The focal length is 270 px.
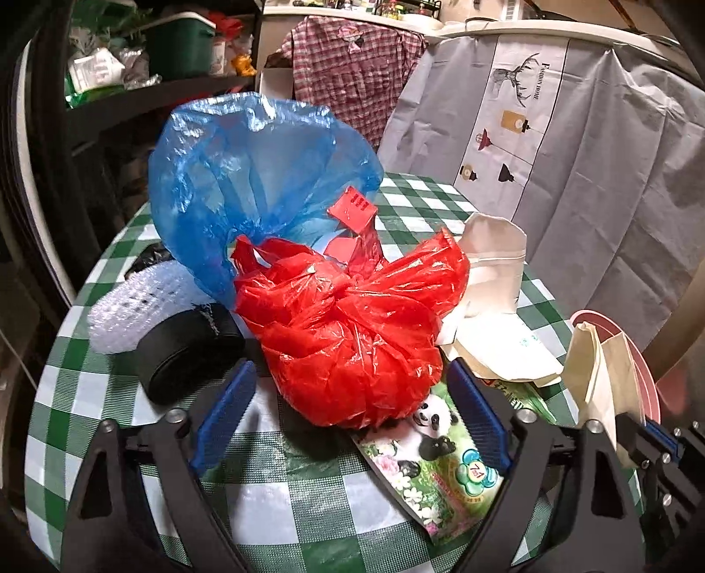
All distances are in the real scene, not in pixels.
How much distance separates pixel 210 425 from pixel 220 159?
0.096m

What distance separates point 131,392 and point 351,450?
0.417ft

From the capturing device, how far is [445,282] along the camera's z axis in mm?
109

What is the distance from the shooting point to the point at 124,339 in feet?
0.336

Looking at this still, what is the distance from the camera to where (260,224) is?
4.94 inches

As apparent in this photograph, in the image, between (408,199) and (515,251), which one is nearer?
(515,251)

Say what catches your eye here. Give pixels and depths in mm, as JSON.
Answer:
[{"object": "table", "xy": [304, 507], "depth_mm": 89}, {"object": "knotted red plastic bag", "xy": [353, 335], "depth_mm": 98}]

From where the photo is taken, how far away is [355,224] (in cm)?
15.6

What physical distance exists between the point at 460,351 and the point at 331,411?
0.099 meters

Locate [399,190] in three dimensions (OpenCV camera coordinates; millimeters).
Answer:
(64, -132, 351)

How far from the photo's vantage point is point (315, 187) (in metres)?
0.136

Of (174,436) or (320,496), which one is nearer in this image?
(174,436)

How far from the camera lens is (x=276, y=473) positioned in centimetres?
10.0

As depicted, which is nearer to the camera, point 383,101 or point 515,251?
point 515,251

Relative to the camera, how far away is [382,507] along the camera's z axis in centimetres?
9.3

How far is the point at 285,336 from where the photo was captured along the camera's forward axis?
0.316ft

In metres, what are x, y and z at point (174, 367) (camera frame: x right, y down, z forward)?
(-0.086, 0.039, 0.106)

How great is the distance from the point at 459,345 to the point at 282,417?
4.40 inches
